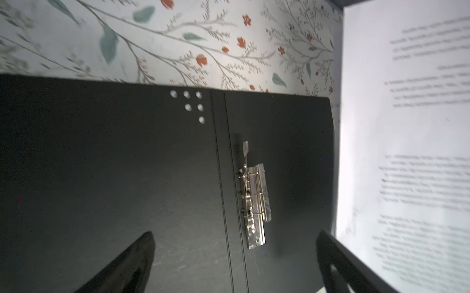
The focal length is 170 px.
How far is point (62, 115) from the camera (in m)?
0.148
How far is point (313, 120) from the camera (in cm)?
30.3
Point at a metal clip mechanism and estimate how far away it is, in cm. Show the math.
Location: (257, 211)
Edge pixels: (241, 196), (267, 192)
Size in the image = sqrt((267 - 241)^2 + (196 - 192)^2) = 26 px
Physical size ≈ 3.7 cm
Distance from the camera = focal length * physical size / size in the image = 170 * 3.7 / 26 = 24.2 cm
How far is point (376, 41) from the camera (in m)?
0.150
